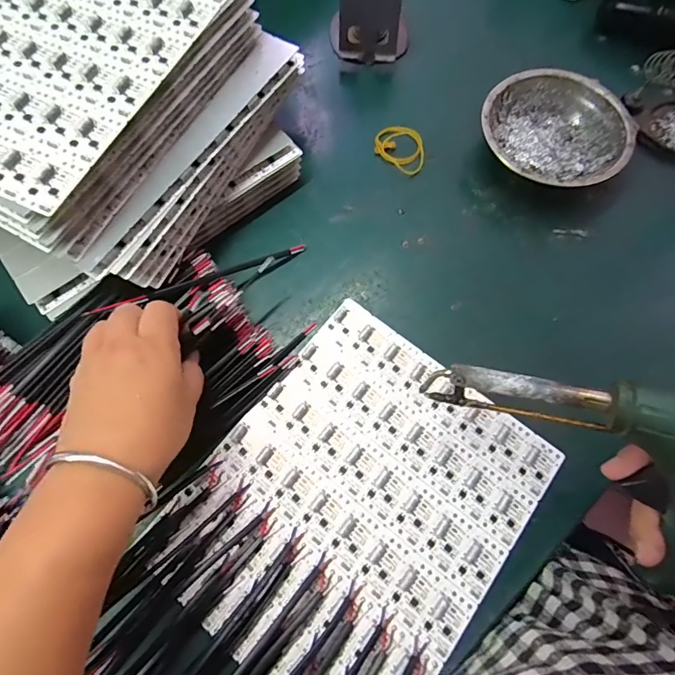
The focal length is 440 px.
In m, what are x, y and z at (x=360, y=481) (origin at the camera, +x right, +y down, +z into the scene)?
(0.017, 0.103, 0.320)

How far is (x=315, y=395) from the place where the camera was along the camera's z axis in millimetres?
341

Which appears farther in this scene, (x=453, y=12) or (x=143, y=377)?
(x=453, y=12)

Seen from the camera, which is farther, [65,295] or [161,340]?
[65,295]

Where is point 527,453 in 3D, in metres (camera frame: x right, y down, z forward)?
(0.140, 0.085, 0.323)

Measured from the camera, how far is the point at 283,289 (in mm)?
373

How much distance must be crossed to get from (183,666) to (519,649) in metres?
0.205

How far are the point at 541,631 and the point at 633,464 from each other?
10.9 cm

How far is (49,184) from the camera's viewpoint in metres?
0.267

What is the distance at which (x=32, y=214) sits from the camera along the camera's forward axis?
0.267 metres

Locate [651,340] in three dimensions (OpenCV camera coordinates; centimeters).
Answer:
(25.8, 0.2, 35.7)

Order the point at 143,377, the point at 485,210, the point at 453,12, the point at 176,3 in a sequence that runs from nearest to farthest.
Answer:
the point at 143,377 → the point at 176,3 → the point at 485,210 → the point at 453,12

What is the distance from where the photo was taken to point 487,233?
1.259ft

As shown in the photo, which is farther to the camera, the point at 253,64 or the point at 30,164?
the point at 253,64

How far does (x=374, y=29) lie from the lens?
0.421m

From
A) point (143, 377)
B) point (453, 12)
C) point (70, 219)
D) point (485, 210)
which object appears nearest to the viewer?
point (143, 377)

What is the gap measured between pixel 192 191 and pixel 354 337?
16.5 centimetres

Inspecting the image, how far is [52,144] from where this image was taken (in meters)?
0.277

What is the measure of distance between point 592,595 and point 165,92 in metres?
0.428

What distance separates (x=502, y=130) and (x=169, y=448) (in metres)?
0.387

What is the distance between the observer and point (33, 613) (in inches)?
7.58

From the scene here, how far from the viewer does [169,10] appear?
314mm

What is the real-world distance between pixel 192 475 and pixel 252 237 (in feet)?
0.661
